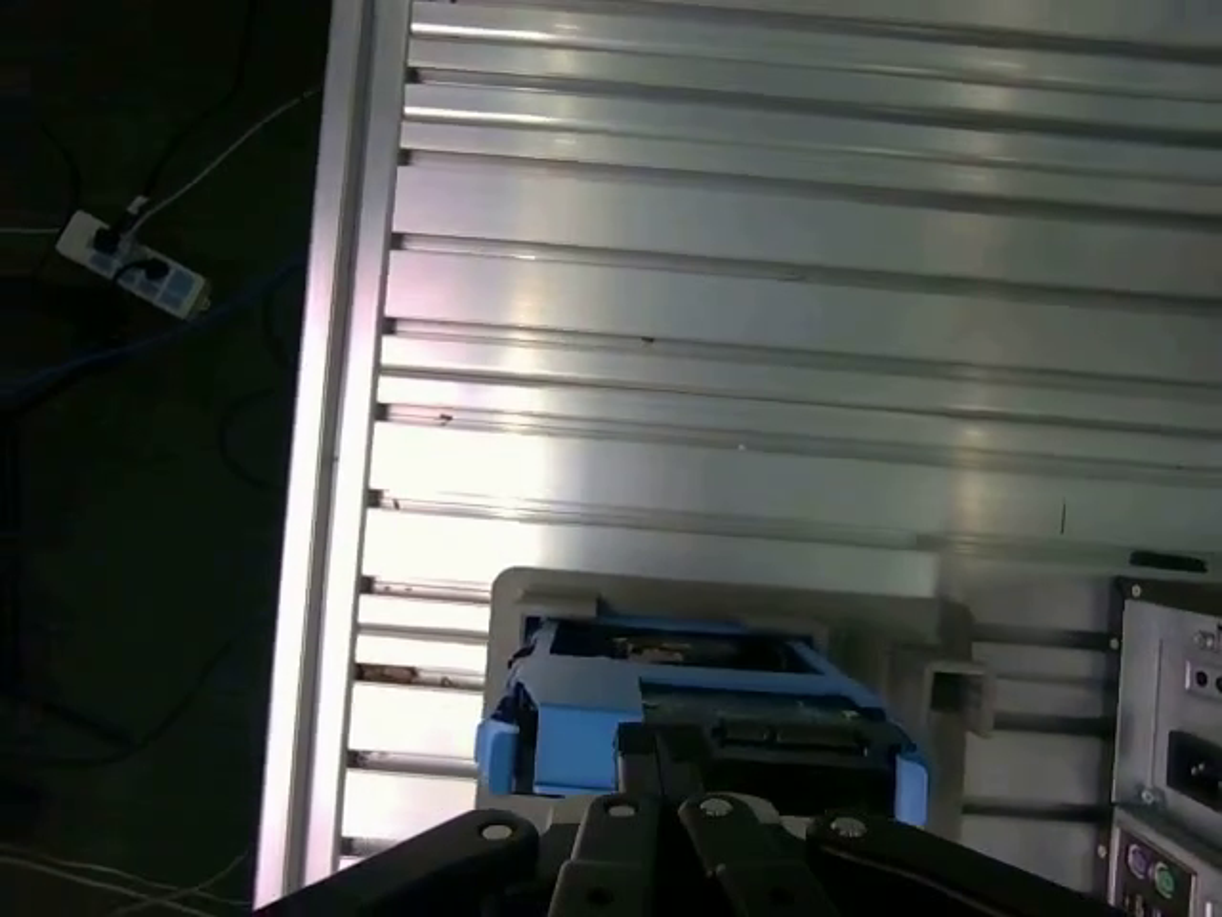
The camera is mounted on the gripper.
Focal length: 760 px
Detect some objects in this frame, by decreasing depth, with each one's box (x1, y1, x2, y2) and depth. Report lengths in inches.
white power strip: [55, 210, 210, 319], 45.2 in
blue plastic device: [475, 615, 930, 825], 8.1 in

